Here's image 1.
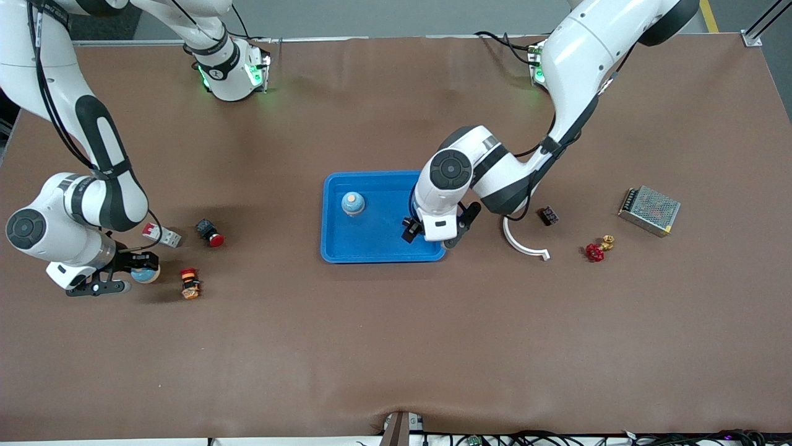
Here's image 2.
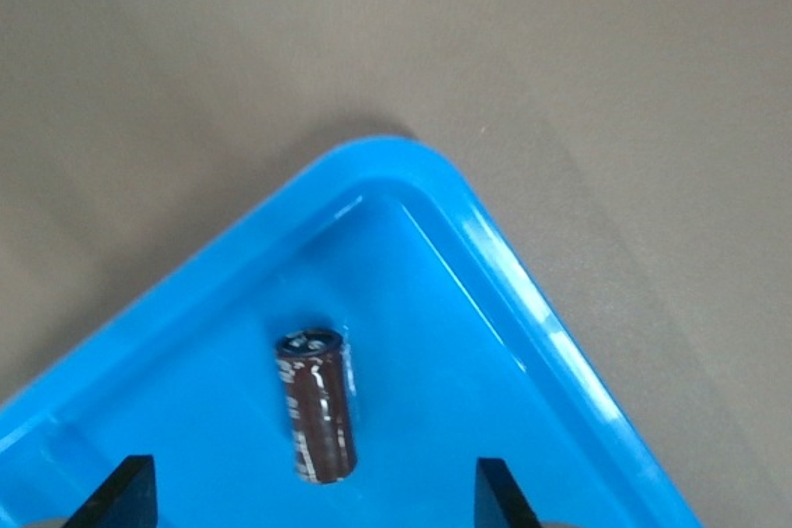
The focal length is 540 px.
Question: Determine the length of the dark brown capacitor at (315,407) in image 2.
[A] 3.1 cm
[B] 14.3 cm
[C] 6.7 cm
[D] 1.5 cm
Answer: [C]

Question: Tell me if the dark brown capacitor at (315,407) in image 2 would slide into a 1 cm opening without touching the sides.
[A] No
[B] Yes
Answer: [A]

